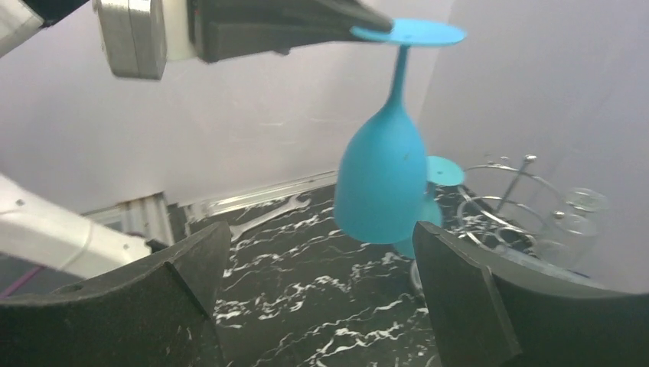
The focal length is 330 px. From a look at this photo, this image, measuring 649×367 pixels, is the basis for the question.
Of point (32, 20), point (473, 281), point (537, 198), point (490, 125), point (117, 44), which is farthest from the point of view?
point (490, 125)

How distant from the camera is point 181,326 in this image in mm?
96

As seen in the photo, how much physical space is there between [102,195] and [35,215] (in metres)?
0.39

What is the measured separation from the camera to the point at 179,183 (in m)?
0.77

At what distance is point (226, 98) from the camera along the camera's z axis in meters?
0.69

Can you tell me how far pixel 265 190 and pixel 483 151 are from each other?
561 mm

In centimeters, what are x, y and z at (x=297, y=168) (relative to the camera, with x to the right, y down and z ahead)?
(-7.6, -5.0, 91.1)

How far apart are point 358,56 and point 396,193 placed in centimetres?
60.8

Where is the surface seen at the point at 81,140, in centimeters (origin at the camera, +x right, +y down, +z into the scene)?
(-45.3, -8.7, 61.0)

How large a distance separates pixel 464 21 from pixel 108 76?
2.576 feet

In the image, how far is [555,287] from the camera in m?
0.07

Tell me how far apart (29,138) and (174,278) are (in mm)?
677

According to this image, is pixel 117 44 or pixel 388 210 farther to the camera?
pixel 388 210

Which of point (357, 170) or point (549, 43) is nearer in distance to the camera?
point (357, 170)

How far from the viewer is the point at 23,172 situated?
0.60 metres

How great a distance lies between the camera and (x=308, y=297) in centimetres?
59.6

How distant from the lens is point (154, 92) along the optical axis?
2.040 ft

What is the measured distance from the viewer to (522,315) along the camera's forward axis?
2.67 inches

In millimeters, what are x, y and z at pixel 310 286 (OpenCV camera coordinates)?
(-27, 184, 615)

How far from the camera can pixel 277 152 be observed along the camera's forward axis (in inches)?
33.25

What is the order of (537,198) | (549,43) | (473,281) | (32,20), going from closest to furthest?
1. (473,281)
2. (32,20)
3. (549,43)
4. (537,198)

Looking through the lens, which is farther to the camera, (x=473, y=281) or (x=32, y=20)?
(x=32, y=20)

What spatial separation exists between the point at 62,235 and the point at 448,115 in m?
0.88
